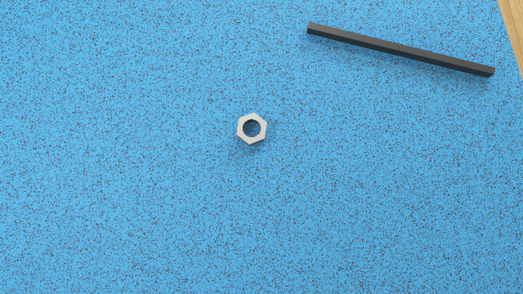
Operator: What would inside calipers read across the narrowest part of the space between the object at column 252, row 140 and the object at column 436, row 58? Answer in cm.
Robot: approx. 11.8 cm
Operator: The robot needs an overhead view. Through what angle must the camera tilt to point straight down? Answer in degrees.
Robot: approx. 9 degrees
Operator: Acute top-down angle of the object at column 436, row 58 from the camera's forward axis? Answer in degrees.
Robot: approx. 77 degrees
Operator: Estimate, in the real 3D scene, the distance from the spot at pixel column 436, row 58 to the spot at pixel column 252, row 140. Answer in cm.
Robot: approx. 23.2 cm
